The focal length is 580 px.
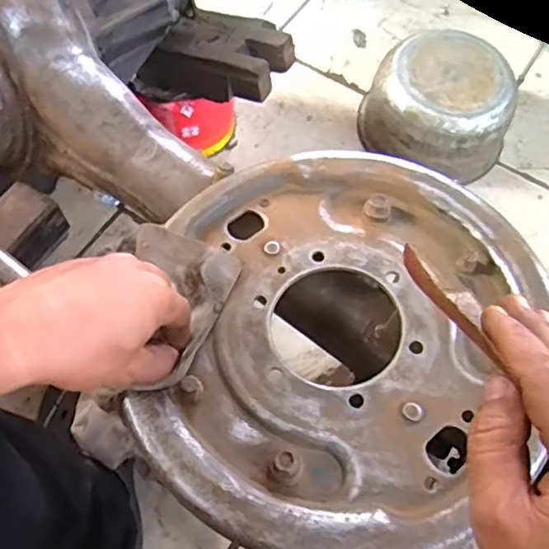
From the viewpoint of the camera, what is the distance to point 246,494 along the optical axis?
34.4cm

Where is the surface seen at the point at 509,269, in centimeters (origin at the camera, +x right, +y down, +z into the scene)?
(16.8, -0.3, 41.2)

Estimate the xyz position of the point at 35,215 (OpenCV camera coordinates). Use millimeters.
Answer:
(-279, -69, 676)

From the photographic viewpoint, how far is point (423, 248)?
0.44 meters

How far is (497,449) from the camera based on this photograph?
0.23 metres

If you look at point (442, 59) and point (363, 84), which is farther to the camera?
point (363, 84)

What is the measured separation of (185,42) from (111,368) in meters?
0.55

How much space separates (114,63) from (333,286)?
1.339ft

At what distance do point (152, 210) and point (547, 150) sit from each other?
70.3 cm

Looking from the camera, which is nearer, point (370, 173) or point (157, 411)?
point (157, 411)

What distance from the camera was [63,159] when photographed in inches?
21.22

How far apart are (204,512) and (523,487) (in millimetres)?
196

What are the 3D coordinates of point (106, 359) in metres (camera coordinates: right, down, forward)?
(-0.090, 0.046, 0.311)

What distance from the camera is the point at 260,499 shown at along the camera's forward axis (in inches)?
13.49

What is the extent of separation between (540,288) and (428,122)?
1.510 feet

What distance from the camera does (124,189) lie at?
511 millimetres

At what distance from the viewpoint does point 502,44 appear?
3.299ft

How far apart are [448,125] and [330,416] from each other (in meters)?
0.56

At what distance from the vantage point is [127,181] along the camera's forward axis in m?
0.51

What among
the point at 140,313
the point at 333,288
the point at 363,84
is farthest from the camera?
the point at 363,84

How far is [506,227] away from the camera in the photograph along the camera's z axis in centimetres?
43.1

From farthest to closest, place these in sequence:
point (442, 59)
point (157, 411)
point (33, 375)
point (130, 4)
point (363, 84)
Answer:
point (363, 84) → point (442, 59) → point (130, 4) → point (157, 411) → point (33, 375)

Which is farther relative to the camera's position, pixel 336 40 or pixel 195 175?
pixel 336 40
